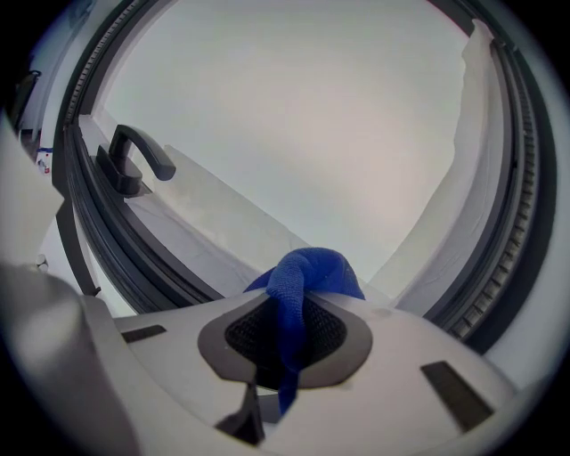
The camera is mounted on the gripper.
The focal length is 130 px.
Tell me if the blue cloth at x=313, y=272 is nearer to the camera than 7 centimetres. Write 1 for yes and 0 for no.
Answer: 0
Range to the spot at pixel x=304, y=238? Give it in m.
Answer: 0.12 metres, roughly.
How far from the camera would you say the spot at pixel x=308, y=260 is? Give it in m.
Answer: Depth: 0.10 metres.
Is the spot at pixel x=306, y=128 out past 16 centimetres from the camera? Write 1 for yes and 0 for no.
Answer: 0
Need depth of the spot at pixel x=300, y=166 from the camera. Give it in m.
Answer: 0.10 metres.
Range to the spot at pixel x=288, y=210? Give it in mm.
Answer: I'd say 110 millimetres.
